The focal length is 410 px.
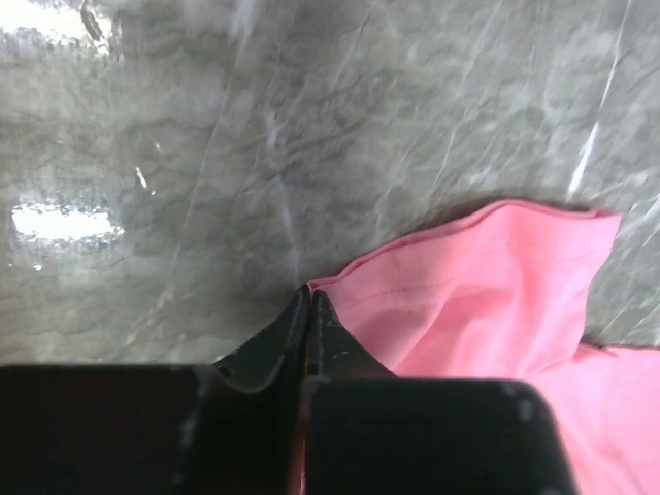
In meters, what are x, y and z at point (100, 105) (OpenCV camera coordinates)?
(-0.060, -0.038, 0.105)

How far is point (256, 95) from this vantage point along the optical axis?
0.116m

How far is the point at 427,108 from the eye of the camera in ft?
0.441

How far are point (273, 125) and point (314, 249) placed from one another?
46 mm

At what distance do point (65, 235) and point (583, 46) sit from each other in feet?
0.600

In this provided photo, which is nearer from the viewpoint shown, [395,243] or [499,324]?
[395,243]

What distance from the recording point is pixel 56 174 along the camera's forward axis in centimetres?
10.9

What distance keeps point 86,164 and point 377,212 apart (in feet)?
0.305

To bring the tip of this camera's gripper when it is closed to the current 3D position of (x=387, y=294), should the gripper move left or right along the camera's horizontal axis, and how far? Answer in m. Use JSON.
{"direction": "right", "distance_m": 0.029}

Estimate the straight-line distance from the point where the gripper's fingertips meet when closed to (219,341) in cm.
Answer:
3.9

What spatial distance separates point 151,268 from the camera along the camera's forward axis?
12.9 cm

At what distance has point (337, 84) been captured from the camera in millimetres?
122

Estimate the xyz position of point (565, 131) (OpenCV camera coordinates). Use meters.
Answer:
(0.093, -0.047, 0.157)

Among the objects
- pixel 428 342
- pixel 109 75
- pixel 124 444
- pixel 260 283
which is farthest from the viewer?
pixel 428 342

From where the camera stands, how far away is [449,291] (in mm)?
168

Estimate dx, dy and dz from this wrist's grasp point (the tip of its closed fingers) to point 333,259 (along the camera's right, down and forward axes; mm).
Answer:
(8, -14, 0)

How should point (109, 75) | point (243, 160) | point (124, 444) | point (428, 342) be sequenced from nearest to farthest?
point (124, 444)
point (109, 75)
point (243, 160)
point (428, 342)

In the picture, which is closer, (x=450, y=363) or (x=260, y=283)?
(x=260, y=283)

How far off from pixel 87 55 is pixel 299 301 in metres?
0.087

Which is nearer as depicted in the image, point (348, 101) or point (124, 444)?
point (124, 444)

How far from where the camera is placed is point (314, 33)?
113 millimetres

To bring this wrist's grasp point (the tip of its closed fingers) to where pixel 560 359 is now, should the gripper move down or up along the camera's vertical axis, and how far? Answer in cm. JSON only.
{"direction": "down", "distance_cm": 3.9}

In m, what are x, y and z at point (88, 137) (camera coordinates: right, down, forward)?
(-0.065, -0.030, 0.108)

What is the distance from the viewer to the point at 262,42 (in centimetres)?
11.0

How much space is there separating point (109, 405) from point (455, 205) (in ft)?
0.473

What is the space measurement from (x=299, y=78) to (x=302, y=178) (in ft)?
0.100

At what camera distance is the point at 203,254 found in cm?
13.3
